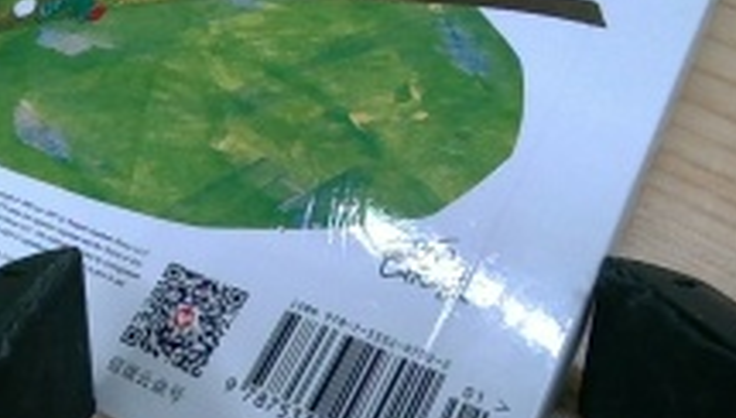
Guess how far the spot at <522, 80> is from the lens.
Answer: Approx. 123 mm
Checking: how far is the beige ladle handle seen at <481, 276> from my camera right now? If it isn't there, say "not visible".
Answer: not visible
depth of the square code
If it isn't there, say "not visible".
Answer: Approx. 94 mm
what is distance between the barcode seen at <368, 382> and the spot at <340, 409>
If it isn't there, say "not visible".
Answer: Approx. 5 mm
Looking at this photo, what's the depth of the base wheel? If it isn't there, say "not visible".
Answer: not visible
